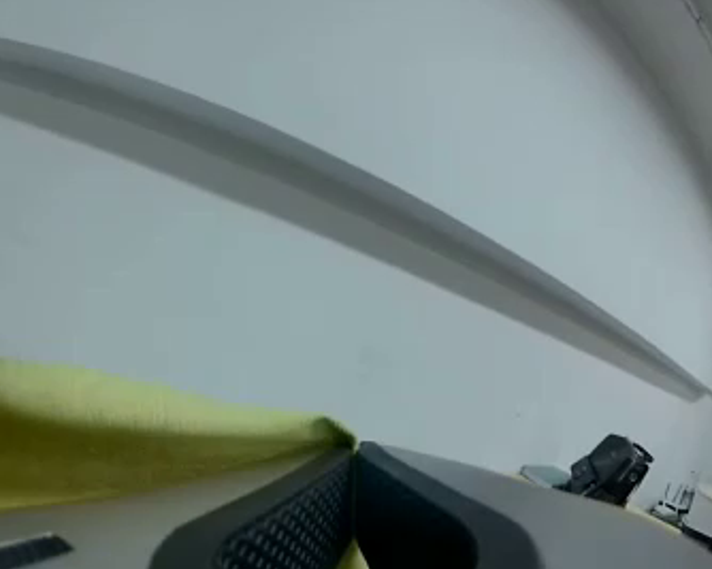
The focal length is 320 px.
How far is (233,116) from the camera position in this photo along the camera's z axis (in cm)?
61.6

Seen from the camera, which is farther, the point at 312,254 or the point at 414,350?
the point at 414,350

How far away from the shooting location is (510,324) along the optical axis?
3.315ft

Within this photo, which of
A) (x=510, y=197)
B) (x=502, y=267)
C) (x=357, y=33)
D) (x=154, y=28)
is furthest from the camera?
(x=502, y=267)

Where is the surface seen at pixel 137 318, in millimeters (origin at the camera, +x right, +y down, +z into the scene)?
(-520, 78, 677)

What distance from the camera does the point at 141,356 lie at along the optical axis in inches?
26.78

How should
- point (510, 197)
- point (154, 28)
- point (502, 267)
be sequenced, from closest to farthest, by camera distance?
point (154, 28), point (510, 197), point (502, 267)

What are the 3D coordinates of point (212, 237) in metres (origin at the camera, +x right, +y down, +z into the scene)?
(-0.345, -0.114, 0.730)

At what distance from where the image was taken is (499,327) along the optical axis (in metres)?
0.996

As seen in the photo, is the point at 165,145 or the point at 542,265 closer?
the point at 165,145

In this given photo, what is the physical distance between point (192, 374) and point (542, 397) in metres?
1.184

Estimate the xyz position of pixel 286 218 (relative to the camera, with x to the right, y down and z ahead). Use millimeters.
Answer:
(-173, -166, 784)

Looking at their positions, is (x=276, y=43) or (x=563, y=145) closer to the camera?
(x=276, y=43)

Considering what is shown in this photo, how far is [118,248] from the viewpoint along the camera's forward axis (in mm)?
661

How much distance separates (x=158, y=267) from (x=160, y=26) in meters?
0.546

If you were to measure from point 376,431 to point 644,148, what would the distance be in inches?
66.97

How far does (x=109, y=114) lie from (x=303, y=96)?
0.504 meters

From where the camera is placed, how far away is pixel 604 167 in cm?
99.8

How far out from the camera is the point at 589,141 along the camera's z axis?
3.166ft

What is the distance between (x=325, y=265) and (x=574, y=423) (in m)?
1.252

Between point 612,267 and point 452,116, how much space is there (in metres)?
0.845

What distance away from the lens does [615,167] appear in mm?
1026

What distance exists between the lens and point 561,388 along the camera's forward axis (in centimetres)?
111.1
